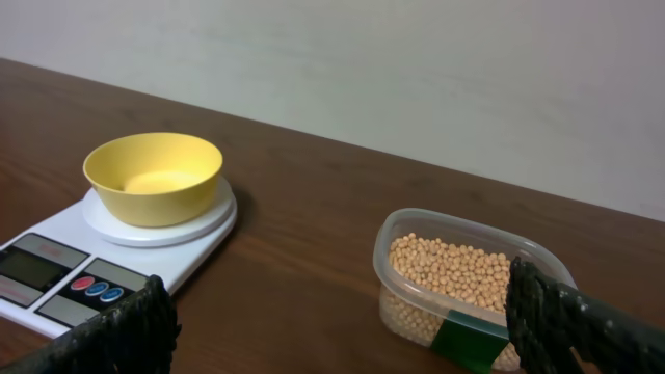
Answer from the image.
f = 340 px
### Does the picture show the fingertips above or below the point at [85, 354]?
above

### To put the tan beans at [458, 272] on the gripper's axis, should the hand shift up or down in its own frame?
down

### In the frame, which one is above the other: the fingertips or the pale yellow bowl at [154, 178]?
the pale yellow bowl at [154, 178]

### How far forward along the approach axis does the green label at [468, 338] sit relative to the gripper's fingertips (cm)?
9.9 centimetres

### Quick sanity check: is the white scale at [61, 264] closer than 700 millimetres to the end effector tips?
yes

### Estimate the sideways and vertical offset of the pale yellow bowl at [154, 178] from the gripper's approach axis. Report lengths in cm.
19.0 centimetres to the left / 7.1 centimetres down

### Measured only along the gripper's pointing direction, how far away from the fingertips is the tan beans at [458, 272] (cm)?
16.4 centimetres

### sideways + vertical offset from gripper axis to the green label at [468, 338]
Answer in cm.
9.7 centimetres to the right / 12.5 centimetres down

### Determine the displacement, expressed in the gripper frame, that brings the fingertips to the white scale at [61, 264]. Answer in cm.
22.3 centimetres to the left / 10.4 centimetres down / 15.2 centimetres forward

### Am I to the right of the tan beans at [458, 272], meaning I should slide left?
no

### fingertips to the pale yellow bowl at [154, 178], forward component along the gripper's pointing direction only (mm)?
258 millimetres

